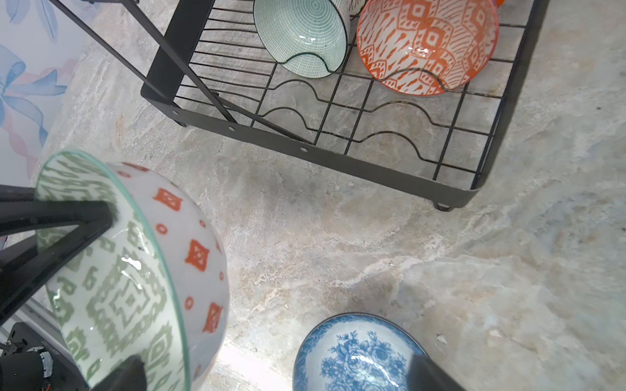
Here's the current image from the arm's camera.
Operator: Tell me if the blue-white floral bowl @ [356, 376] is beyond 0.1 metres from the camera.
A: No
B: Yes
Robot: B
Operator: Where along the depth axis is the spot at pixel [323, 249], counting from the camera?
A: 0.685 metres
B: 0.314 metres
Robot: B
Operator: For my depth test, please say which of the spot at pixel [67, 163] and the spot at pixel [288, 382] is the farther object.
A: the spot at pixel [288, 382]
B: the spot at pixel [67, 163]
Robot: A
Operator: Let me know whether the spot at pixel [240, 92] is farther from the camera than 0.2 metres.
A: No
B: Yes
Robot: B
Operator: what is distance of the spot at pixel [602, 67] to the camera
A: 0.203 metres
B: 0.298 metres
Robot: B
